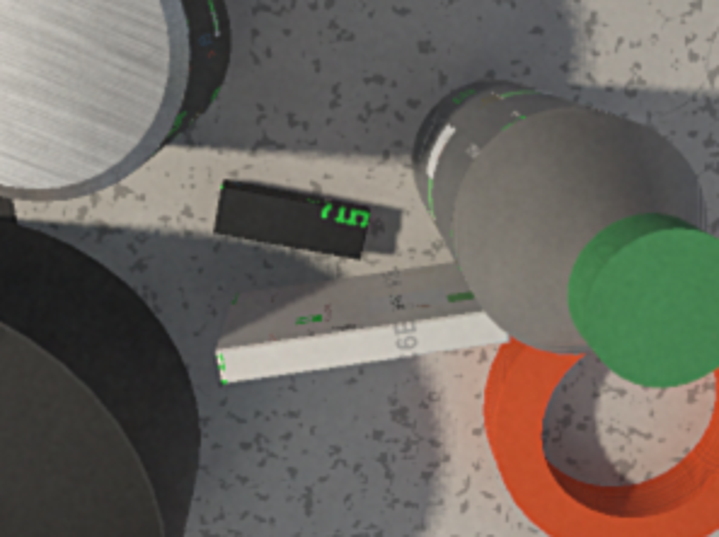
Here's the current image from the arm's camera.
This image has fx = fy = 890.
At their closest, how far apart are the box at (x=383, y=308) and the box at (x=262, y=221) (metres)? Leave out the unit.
0.009
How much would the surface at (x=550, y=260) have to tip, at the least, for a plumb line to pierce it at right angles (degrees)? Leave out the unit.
65
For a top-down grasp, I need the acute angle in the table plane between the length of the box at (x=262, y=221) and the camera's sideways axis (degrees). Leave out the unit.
12
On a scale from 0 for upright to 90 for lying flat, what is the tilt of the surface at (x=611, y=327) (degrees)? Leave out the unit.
90
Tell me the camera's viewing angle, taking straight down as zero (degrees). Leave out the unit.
16
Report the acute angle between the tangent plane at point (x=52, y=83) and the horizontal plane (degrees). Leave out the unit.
0
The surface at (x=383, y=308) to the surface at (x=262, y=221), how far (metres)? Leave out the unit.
0.056
